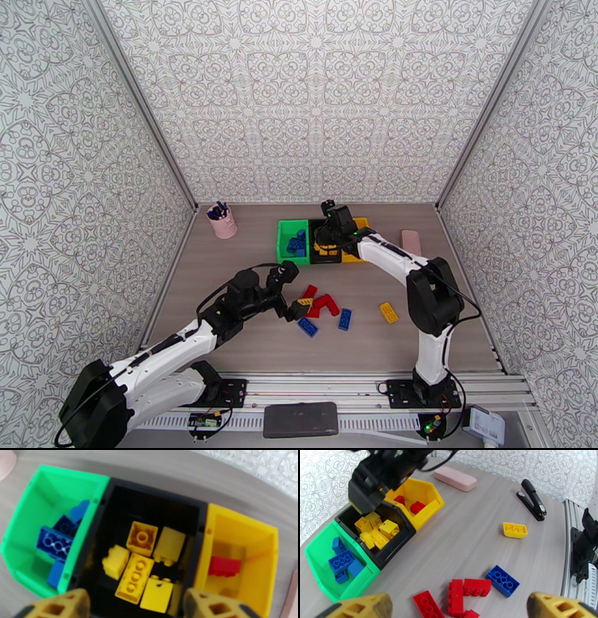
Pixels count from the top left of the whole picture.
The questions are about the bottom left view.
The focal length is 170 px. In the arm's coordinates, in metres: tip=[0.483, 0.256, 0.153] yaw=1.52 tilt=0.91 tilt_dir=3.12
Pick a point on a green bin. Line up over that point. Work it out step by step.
Green bin: pixel (32, 501)
Spot straight below the gripper: (143, 594)
Error right in the picture ~ -0.161 m
Error up in the picture ~ 0.113 m
Picture right, in the arm's axes = (cos(yaw), sin(yaw)) = (cos(1.52), sin(1.52)) = (0.051, 0.999)
Picture up, in the arm's axes = (-sin(yaw), cos(yaw)) = (-0.999, 0.051)
Move = error right * picture right + error up * picture up = -0.161 * (0.051, 0.999) + 0.113 * (-0.999, 0.051) = (-0.121, -0.155) m
New position = tip + move = (0.483, 0.256) + (-0.121, -0.155) = (0.362, 0.101) m
Length of the move = sqrt((-0.121)**2 + (-0.155)**2) = 0.197 m
Already lined up (within 0.02 m)? 0.197 >= 0.02, so no
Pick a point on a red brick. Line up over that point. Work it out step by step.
Red brick: pixel (224, 565)
Spot straight below the gripper: (143, 594)
Error right in the picture ~ 0.109 m
Error up in the picture ~ 0.028 m
Picture right, in the arm's axes = (cos(yaw), sin(yaw)) = (cos(1.52), sin(1.52)) = (0.051, 0.999)
Picture up, in the arm's axes = (-sin(yaw), cos(yaw)) = (-0.999, 0.051)
Move = error right * picture right + error up * picture up = 0.109 * (0.051, 0.999) + 0.028 * (-0.999, 0.051) = (-0.022, 0.110) m
New position = tip + move = (0.483, 0.256) + (-0.022, 0.110) = (0.461, 0.366) m
Length of the move = sqrt((-0.022)**2 + 0.110**2) = 0.112 m
Already lined up (within 0.02 m)? 0.112 >= 0.02, so no
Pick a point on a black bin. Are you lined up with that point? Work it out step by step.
Black bin: pixel (151, 497)
Spot straight below the gripper: (143, 594)
Error right in the picture ~ 0.011 m
Error up in the picture ~ 0.105 m
Picture right, in the arm's axes = (cos(yaw), sin(yaw)) = (cos(1.52), sin(1.52)) = (0.051, 0.999)
Picture up, in the arm's axes = (-sin(yaw), cos(yaw)) = (-0.999, 0.051)
Move = error right * picture right + error up * picture up = 0.011 * (0.051, 0.999) + 0.105 * (-0.999, 0.051) = (-0.104, 0.016) m
New position = tip + move = (0.483, 0.256) + (-0.104, 0.016) = (0.379, 0.272) m
Length of the move = sqrt((-0.104)**2 + 0.016**2) = 0.105 m
Lined up (within 0.02 m)? 0.105 >= 0.02, so no
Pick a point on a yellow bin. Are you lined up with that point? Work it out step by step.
Yellow bin: pixel (242, 525)
Spot straight below the gripper: (143, 594)
Error right in the picture ~ 0.127 m
Error up in the picture ~ 0.071 m
Picture right, in the arm's axes = (cos(yaw), sin(yaw)) = (cos(1.52), sin(1.52)) = (0.051, 0.999)
Picture up, in the arm's axes = (-sin(yaw), cos(yaw)) = (-0.999, 0.051)
Move = error right * picture right + error up * picture up = 0.127 * (0.051, 0.999) + 0.071 * (-0.999, 0.051) = (-0.064, 0.130) m
New position = tip + move = (0.483, 0.256) + (-0.064, 0.130) = (0.419, 0.386) m
Length of the move = sqrt((-0.064)**2 + 0.130**2) = 0.145 m
Lined up (within 0.02 m)? 0.145 >= 0.02, so no
